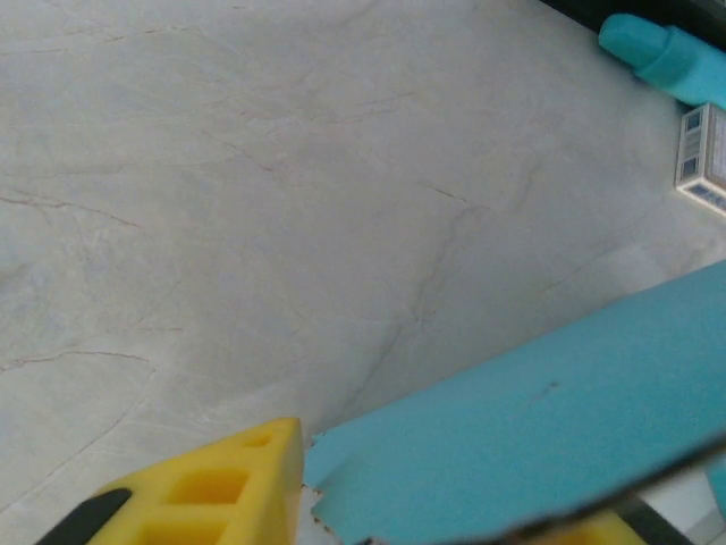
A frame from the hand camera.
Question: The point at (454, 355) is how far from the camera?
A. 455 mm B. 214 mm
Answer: B

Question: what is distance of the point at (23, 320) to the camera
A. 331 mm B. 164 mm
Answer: B

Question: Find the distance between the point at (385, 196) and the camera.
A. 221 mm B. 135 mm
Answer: A

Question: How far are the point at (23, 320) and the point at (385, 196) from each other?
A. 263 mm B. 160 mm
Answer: B

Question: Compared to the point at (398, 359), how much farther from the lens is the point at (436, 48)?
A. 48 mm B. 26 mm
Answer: A

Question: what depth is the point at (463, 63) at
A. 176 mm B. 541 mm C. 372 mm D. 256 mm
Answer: D

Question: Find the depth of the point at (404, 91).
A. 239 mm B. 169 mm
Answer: A

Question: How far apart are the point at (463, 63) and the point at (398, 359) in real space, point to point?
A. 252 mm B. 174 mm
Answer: B

